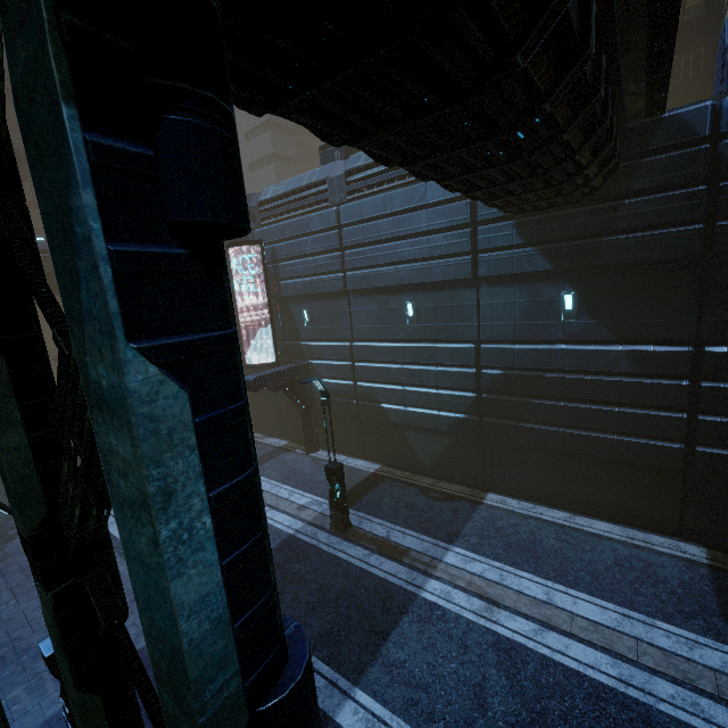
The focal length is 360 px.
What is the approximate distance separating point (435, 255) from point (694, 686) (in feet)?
42.1

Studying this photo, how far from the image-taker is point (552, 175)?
7465 mm

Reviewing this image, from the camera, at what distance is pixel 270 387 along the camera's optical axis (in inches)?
663

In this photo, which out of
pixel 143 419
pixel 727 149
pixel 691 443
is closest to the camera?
pixel 143 419

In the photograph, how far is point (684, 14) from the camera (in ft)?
69.6

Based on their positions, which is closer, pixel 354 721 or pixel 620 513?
pixel 354 721

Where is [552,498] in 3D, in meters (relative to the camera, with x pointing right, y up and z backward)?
(6.78, -4.85, -13.10)

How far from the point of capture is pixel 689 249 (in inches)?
372

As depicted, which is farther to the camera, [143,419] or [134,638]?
[134,638]

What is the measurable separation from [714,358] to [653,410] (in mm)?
1994

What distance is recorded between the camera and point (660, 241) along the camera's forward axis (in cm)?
977

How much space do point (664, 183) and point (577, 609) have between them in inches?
437

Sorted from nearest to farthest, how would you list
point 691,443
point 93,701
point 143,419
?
1. point 143,419
2. point 93,701
3. point 691,443

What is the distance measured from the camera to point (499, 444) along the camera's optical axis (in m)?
13.8

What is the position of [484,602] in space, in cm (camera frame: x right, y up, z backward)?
(314, -623, -952)

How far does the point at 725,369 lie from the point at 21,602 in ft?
68.9

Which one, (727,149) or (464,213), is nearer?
(727,149)

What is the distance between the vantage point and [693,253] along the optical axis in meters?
9.43

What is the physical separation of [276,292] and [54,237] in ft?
61.6

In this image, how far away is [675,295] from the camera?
9977mm

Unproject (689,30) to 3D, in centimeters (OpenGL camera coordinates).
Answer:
(1898, 1945, -2120)

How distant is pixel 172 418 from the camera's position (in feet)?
3.42

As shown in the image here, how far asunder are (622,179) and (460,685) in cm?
1302
